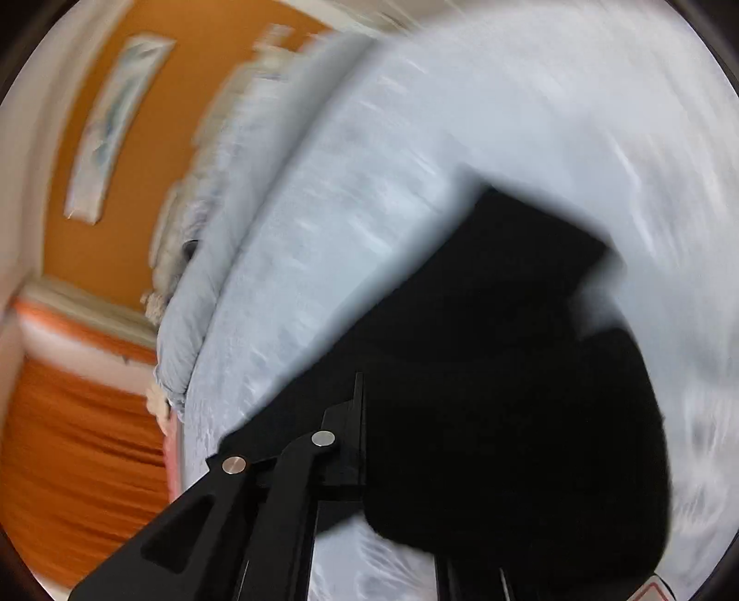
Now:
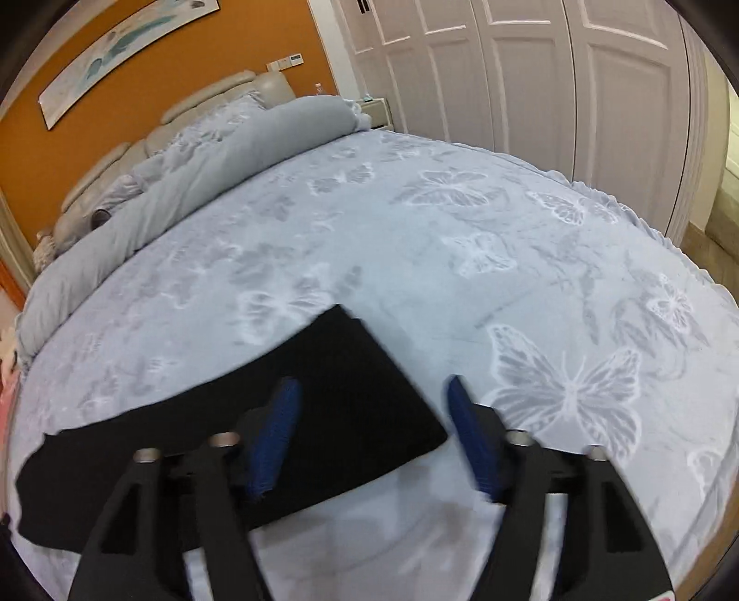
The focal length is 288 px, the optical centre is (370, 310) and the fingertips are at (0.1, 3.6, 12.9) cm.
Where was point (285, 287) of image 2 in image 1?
[394, 187]
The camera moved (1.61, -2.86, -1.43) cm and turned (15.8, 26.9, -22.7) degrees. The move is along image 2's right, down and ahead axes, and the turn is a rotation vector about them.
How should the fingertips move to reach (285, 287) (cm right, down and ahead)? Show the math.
In image 1: (394, 187)
Lens distortion: too large to triangulate
Depth ≈ 29.8 cm
Right of the camera ≈ -9.0 cm
Down from the camera ≈ -2.5 cm
Offset = (right, down, depth) − fingertips = (-9.0, -2.5, 29.8) − (0.1, 3.6, 12.9) = (-9.1, -6.1, 16.9) cm
Between the fingers? no
